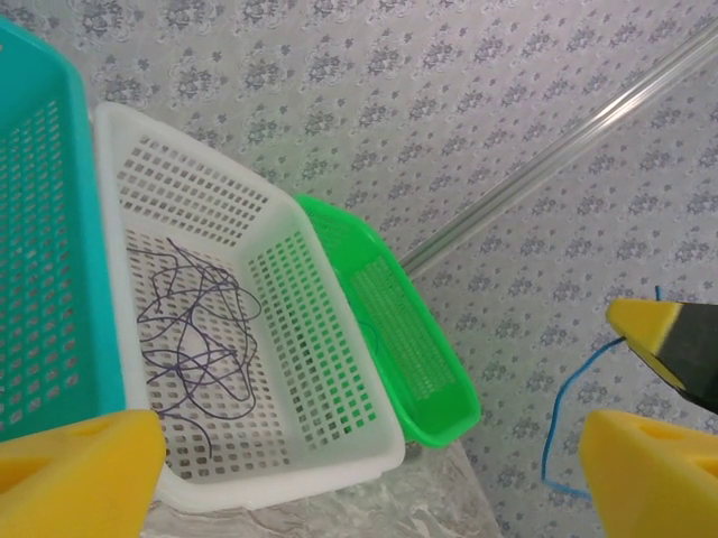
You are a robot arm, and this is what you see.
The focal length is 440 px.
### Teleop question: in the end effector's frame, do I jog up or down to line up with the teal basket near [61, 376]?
down

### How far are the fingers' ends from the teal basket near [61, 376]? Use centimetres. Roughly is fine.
22

